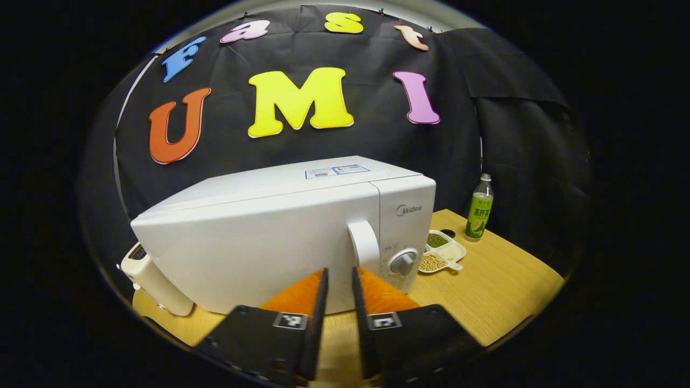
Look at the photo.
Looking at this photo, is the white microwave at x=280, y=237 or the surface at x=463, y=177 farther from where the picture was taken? surface at x=463, y=177
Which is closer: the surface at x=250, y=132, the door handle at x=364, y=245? door handle at x=364, y=245
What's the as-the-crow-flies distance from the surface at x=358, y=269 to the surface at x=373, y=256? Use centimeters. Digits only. 1.8
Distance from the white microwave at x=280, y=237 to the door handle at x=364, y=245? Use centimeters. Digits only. 7.1
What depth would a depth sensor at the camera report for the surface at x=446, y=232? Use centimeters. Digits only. 42.6
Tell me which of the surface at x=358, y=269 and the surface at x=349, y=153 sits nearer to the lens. surface at x=358, y=269
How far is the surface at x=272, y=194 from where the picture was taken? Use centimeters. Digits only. 14.3
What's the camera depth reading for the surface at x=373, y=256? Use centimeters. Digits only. 13.8
